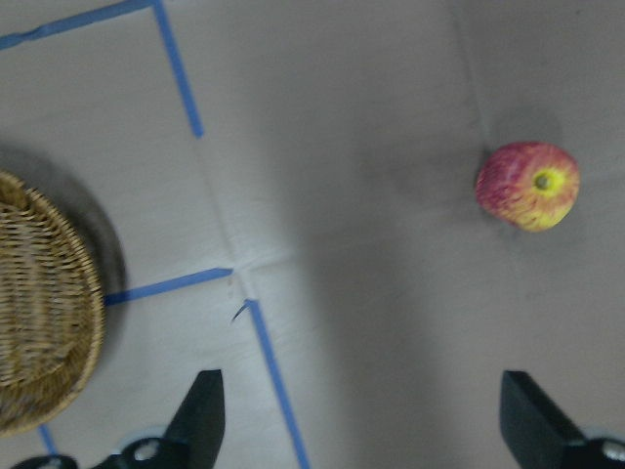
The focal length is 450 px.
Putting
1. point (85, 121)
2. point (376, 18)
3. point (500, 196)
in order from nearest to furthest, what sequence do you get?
point (500, 196), point (376, 18), point (85, 121)

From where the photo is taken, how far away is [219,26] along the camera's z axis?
1.341 feet

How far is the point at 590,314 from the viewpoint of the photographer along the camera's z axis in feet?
1.416

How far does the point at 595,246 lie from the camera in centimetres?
42.0

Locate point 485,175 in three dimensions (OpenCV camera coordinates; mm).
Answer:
(146, -50, 390)

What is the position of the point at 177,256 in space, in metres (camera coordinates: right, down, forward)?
(-0.137, 0.023, 0.445)

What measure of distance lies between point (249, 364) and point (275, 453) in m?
0.100

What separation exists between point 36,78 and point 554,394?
58.6 cm

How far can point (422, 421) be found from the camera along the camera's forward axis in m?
0.457

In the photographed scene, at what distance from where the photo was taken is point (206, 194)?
43.3cm

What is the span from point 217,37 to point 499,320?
376 millimetres

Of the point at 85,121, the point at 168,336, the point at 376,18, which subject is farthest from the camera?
the point at 168,336

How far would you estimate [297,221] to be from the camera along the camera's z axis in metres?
0.433

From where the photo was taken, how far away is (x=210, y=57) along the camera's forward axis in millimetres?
413

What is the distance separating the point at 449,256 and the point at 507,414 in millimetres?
299

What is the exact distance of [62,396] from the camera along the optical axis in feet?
1.394

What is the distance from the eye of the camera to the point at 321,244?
17.12 inches

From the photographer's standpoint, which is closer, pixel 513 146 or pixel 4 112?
pixel 513 146

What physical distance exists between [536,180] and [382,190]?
131 millimetres

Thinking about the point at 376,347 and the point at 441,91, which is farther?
the point at 376,347

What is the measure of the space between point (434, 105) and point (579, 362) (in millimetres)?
287

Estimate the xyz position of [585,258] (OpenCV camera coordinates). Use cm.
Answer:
(25.2, 2.3, 42.3)
